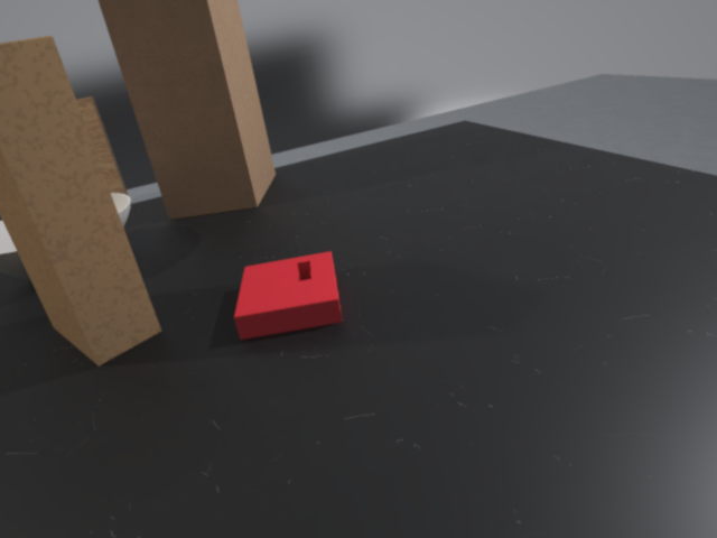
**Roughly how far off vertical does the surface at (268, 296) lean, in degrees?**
90 degrees

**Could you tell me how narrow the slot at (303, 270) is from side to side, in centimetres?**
1 cm

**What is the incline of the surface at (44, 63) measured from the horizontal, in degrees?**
90 degrees

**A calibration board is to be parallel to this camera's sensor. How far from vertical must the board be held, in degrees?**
26 degrees

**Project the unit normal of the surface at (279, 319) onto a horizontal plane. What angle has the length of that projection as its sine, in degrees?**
90 degrees

